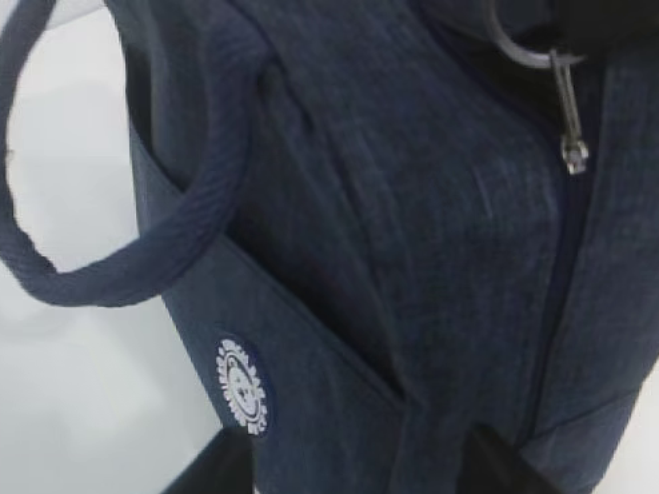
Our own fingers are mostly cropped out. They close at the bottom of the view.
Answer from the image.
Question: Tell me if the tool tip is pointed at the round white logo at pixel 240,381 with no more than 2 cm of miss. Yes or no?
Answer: no

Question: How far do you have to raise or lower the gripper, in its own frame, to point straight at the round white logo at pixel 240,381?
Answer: down by 3.4 cm

